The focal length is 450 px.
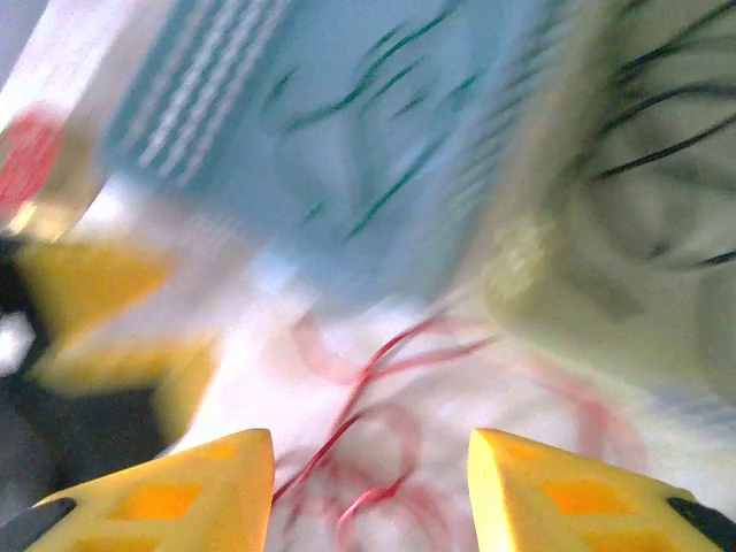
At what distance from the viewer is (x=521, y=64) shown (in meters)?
0.257

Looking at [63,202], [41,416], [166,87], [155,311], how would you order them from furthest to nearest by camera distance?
[63,202] > [155,311] > [166,87] > [41,416]

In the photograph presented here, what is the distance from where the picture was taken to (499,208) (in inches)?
9.72

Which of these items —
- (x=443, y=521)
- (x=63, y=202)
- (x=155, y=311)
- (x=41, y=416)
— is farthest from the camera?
(x=63, y=202)

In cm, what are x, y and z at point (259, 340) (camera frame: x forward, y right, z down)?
(28.9, -6.9, 3.8)

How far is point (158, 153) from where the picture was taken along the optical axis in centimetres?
29.0

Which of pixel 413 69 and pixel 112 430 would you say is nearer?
pixel 112 430

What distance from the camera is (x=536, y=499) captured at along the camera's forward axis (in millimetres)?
64

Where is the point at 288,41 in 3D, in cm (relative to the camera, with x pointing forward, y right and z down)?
(33.1, -5.9, -17.6)

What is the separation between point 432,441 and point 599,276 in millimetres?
118

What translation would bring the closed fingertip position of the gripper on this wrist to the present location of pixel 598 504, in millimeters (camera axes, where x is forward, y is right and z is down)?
(-23, 35, 0)

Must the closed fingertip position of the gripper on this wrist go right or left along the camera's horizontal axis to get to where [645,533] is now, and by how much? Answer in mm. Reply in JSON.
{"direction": "right", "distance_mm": 35}

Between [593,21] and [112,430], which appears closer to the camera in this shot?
[112,430]

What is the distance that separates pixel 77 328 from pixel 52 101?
343mm

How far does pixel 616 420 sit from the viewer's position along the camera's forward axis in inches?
8.11

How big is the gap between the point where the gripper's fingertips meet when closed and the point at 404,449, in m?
0.157

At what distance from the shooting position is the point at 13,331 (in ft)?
0.666

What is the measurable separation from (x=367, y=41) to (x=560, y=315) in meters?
0.219

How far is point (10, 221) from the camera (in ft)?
1.172

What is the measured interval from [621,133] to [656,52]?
0.047 meters

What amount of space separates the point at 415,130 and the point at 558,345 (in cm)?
15.0

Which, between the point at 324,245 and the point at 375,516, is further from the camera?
the point at 324,245

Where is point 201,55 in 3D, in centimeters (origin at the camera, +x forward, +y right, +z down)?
(28.8, -10.7, -14.4)

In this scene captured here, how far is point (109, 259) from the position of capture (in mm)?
218

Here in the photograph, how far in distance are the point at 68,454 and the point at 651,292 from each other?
0.805ft

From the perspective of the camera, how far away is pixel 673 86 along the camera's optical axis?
0.737 ft

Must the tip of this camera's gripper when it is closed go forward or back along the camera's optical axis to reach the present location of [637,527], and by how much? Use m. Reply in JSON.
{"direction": "back", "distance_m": 0.035}
